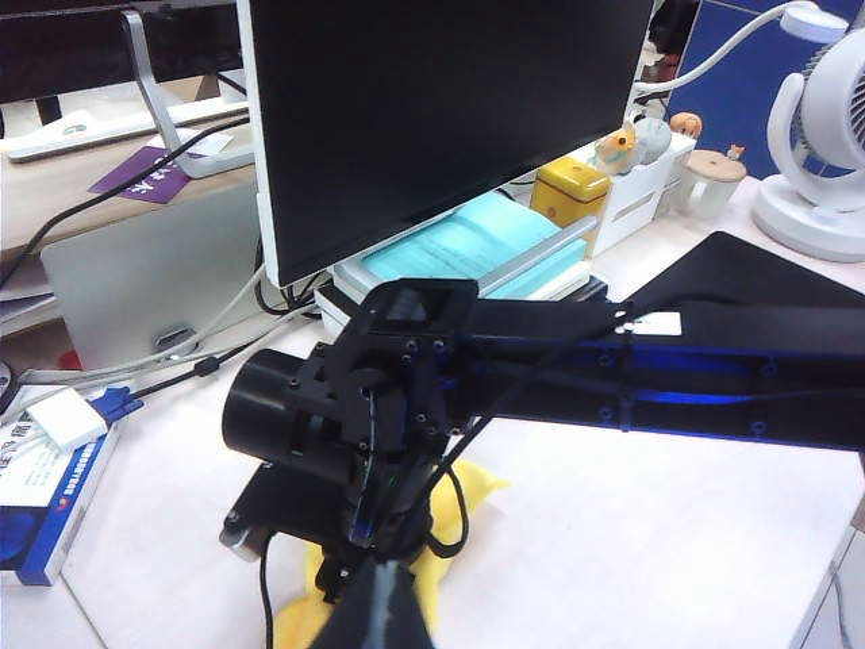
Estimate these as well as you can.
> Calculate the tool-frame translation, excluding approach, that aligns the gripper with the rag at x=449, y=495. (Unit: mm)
11 right, 294 down
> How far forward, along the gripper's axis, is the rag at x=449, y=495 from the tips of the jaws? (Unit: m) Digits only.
0.316
